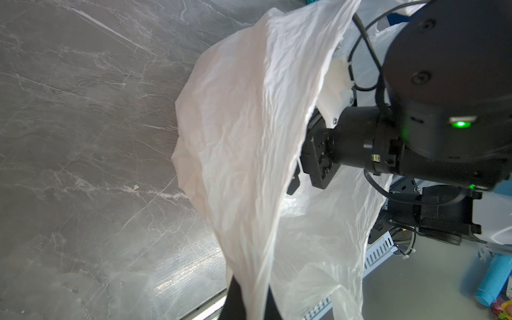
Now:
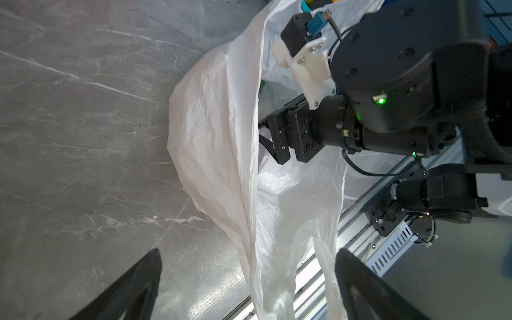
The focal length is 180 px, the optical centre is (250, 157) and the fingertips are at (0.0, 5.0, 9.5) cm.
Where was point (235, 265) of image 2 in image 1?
[219, 252]
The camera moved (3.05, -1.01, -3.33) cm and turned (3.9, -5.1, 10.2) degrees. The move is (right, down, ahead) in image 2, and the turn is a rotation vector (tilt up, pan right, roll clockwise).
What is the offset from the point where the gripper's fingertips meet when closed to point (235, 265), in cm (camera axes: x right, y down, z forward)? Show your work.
Same point in image 1: (219, 252)
Lens distortion: small
Without the rotation = (219, 252) rotated by (-3.9, 5.1, -10.2) degrees = (253, 270)
Parallax in x = 253 - 235 = 18 px
Pixels from centre = 253 - 250 = 3 px
Depth = (focal length * move right - pixels from centre * move ahead) / parallax = (180 * 3.05 - 3 * (-3.33)) / 18 = (549 - (-9.99)) / 18 = 558.99 / 18 = 31.1 cm
Right of the camera: about -2.6 cm
Down from the camera: about 17.5 cm
From the fingertips = (right, down, depth) - fingertips = (-2.6, 17.5, 31.1) - (0.0, 5.0, 9.5) = (-2.6, 12.5, 21.6) cm
Between the fingers? no
